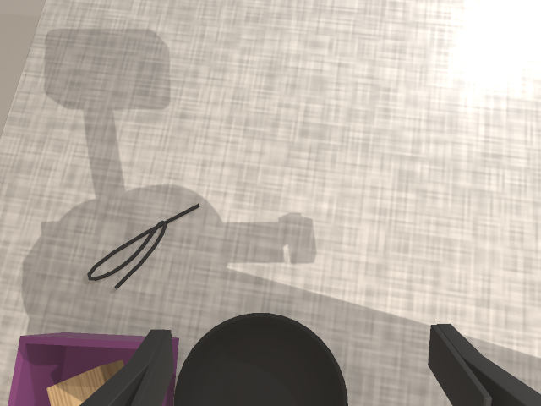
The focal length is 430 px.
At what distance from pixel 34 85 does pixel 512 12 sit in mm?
462

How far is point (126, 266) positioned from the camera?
0.363 metres

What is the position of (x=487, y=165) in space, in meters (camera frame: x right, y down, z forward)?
(0.186, -0.032, 0.368)

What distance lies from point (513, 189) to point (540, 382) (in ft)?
0.498

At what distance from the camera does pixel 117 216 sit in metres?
0.375

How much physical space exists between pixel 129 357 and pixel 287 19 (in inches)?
13.26

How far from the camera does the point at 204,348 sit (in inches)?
12.73

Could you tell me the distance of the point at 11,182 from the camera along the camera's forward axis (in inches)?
15.32

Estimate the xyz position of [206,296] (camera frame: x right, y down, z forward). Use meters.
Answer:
(-0.053, 0.077, 0.353)

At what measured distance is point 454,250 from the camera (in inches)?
13.83

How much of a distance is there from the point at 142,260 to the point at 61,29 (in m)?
0.254

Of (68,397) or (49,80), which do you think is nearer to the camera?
(68,397)

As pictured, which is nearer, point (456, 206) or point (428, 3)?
point (456, 206)

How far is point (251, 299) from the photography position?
351mm

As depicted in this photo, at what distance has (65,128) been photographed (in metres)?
0.400

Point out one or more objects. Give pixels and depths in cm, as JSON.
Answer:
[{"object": "bowl", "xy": [260, 366], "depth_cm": 33.3}, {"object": "block", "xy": [82, 385], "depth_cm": 30.0}]

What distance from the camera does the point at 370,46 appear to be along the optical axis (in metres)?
0.403

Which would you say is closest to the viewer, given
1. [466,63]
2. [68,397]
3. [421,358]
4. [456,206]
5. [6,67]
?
[68,397]
